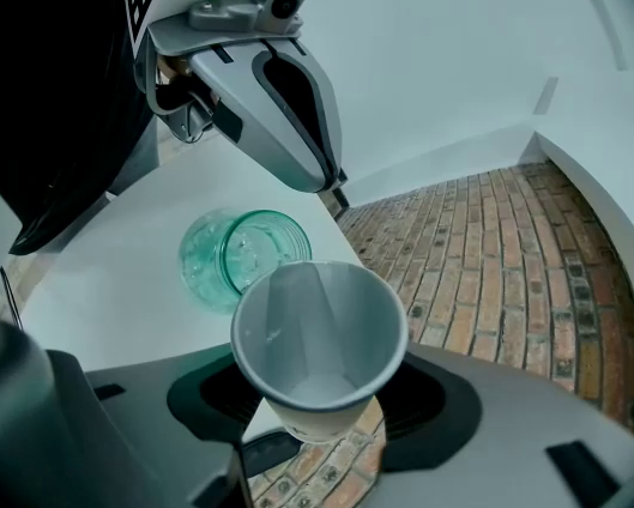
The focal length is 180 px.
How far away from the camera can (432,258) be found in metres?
0.548

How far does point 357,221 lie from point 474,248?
2.581ft

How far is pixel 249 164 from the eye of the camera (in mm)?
343

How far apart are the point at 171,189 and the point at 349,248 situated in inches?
17.11

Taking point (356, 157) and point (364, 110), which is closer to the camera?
point (364, 110)

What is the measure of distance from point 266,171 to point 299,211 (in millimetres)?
114

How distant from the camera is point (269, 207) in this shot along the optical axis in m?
0.365

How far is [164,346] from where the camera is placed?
0.761ft

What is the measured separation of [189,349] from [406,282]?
587mm

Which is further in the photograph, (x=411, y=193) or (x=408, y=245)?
(x=411, y=193)

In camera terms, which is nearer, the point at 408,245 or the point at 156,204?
the point at 156,204

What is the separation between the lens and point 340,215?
148.7 centimetres

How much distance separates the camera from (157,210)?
0.241m

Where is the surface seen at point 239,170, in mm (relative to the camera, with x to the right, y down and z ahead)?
(-157, -167, 329)

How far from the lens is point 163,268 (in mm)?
245

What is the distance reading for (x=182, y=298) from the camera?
0.852 feet

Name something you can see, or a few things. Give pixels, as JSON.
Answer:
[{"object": "teal glass jar", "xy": [241, 256]}, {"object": "pale paper cup", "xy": [319, 342]}]

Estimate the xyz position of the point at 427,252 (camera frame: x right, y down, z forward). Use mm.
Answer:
(391, -5, 583)
